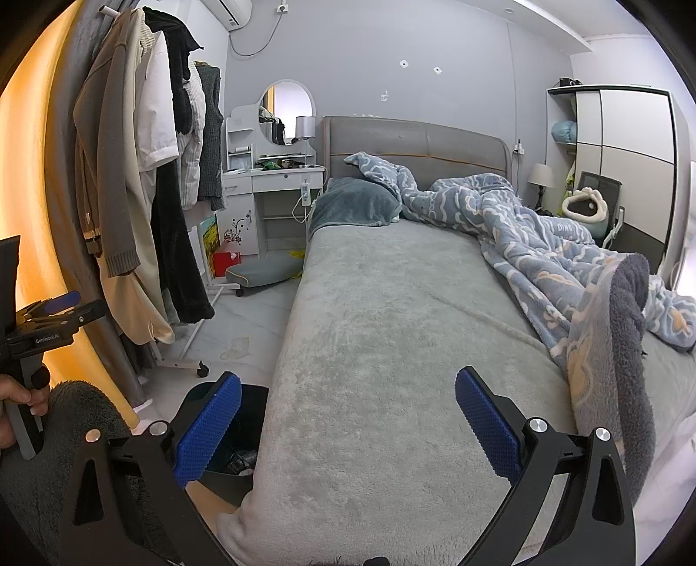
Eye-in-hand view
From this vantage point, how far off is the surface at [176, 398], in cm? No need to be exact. 79 centimeters
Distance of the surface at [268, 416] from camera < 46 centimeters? yes
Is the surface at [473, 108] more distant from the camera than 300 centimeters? no
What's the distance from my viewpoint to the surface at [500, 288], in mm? 610 millimeters
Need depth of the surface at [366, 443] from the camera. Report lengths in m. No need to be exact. 0.26 meters
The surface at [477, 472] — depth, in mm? 208 millimeters
